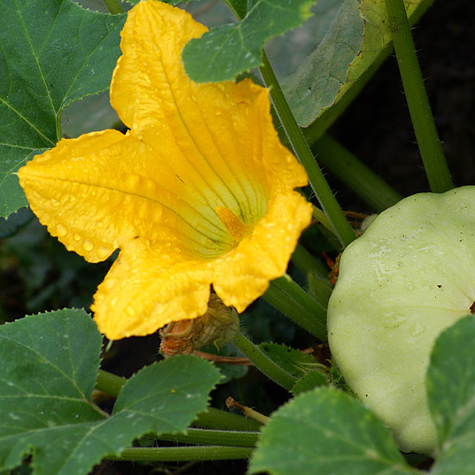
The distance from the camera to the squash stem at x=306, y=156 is 55.3 cm.
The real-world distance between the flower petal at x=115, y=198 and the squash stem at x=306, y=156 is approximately 9.9 cm.
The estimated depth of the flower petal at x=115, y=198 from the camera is 52.7 cm.
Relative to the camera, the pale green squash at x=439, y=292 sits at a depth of 50.9 cm.
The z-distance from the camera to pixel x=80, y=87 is 58.5 cm.
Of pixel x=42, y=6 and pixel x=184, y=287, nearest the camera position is pixel x=184, y=287.
